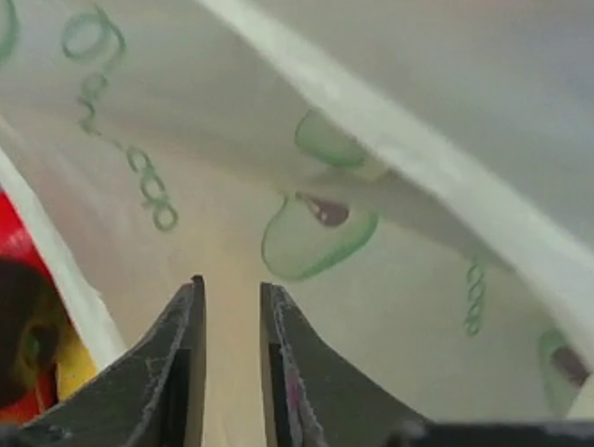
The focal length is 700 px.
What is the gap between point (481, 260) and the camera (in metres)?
0.319

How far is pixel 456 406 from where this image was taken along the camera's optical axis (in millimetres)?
309

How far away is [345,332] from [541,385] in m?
0.110

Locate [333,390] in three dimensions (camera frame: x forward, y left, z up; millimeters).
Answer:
(93, -5, -22)

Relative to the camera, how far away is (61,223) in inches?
7.92

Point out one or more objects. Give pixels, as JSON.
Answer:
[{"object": "bag film", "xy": [388, 47]}]

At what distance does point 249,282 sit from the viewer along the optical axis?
9.73 inches

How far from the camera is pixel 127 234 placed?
0.218 metres

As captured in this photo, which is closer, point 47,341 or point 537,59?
point 47,341

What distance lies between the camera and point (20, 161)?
201mm

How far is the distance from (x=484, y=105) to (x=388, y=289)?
0.450 feet

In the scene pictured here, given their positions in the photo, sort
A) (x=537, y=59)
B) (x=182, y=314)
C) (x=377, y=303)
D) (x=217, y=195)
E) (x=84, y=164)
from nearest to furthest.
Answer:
(x=182, y=314) < (x=84, y=164) < (x=217, y=195) < (x=377, y=303) < (x=537, y=59)

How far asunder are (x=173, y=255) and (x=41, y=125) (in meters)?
0.059

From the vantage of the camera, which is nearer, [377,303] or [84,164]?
[84,164]

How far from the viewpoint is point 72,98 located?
0.223 m

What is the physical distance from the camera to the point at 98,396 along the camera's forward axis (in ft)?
0.288

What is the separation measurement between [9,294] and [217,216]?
90mm

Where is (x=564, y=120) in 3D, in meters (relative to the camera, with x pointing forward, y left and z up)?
(0.390, -0.145, 0.057)
